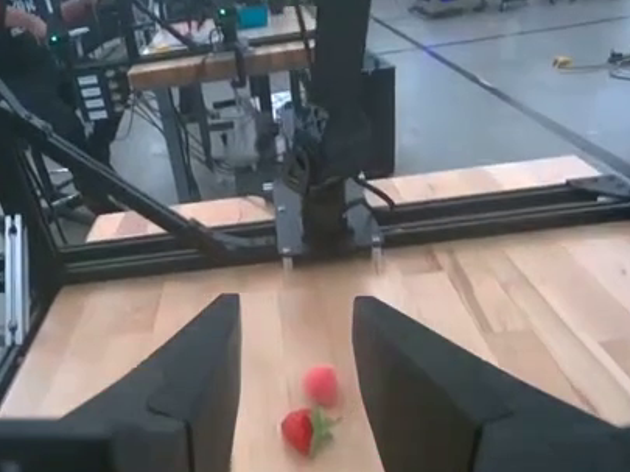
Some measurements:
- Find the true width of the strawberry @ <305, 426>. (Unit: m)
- 0.035 meters.
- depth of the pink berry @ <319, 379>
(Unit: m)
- 0.433 meters.
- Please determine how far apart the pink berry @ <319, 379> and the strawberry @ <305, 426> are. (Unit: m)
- 0.052 meters.
